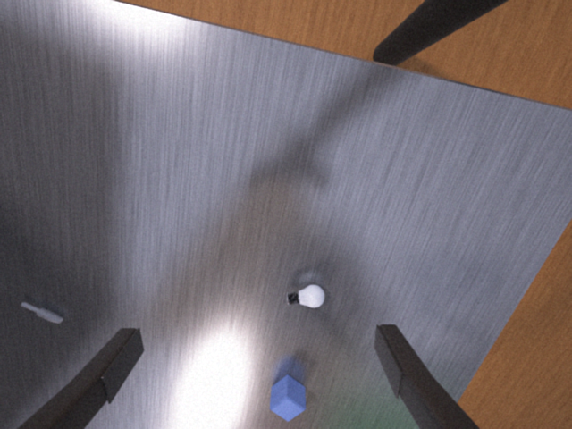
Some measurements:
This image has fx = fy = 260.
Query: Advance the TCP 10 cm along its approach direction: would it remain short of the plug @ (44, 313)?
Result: yep
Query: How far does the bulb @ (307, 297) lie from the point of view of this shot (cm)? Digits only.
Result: 23.8
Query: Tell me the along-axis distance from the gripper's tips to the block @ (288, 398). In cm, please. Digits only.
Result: 11.4
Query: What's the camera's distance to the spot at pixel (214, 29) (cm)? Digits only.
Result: 18.6
